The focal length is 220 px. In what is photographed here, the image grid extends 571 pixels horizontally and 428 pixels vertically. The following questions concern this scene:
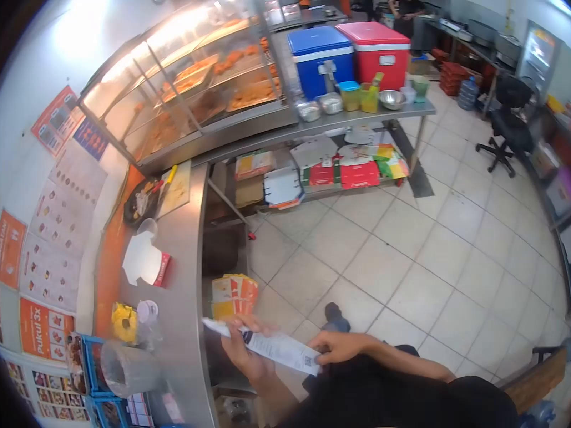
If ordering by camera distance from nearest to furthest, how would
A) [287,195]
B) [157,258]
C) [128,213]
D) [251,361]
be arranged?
[251,361] < [157,258] < [128,213] < [287,195]

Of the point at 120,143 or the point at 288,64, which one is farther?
the point at 288,64

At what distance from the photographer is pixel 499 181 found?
1430mm

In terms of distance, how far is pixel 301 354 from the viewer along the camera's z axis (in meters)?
0.35

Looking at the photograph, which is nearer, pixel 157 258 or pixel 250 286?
pixel 157 258

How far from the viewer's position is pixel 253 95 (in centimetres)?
107.9

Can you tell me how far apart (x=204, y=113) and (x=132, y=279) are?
3.272 feet

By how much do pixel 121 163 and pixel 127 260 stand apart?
85.1 cm

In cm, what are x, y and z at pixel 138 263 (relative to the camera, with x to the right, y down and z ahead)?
(-74.5, 23.2, 90.1)

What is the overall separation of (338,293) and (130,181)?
67.08 inches

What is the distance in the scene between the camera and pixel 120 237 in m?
1.11

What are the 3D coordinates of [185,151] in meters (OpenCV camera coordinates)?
(-0.632, -0.389, 1.236)

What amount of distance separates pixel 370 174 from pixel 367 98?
764 mm

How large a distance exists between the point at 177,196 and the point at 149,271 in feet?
1.52

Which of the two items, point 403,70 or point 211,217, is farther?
point 211,217

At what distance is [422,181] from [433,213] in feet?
1.22

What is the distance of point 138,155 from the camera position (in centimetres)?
123.0

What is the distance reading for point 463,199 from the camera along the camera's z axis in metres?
1.49

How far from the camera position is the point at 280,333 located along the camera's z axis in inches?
54.92

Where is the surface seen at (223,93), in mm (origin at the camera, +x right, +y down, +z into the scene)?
(-397, -742, 1172)

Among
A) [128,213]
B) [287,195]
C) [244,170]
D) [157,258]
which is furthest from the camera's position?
[244,170]

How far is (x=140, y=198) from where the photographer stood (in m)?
1.18

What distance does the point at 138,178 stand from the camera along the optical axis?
126.2cm
